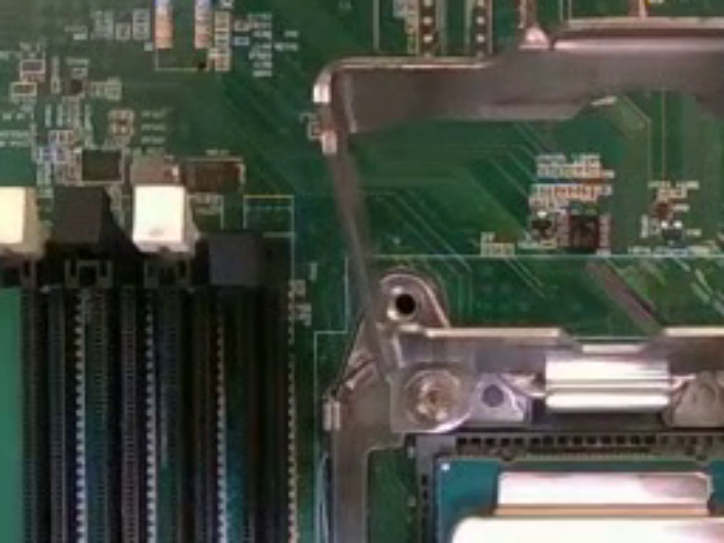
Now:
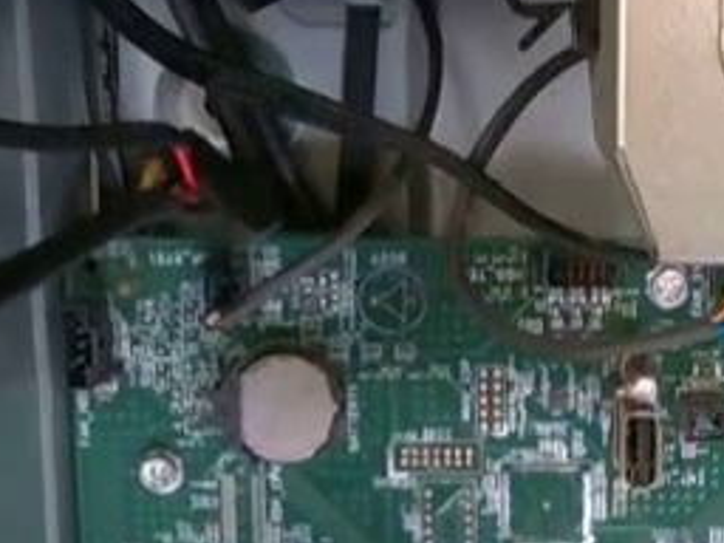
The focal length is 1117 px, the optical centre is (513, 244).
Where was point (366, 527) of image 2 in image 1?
[345, 14]
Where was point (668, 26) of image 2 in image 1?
out of view
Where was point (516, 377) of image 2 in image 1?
out of view
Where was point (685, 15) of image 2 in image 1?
out of view
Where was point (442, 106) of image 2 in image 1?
out of view
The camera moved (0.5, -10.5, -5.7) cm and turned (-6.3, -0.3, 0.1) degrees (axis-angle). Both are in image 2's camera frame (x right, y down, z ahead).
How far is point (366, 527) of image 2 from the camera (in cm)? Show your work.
Same point in image 1: (345, 14)
Lens distortion: small
Corrected for the turn = (345, 14) rotated by (6.3, 0.3, -0.1) degrees = (346, -117)
Disparity in y = -117 - 527 = -644 px
Pixels from centre = -117 - 244 = -361 px
Depth = (focal length * move down - pixels from centre * move ahead) / disparity = (1117 * (-10.5) - (-361) * (-5.7)) / (-644) = (-11728.5 - 2057.7) / (-644) = -13786.2 / (-644) = 21.4 cm
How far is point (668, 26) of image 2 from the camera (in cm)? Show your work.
Same point in image 1: out of view, so can't triangulate
Depth by eye ~ 11.9 cm
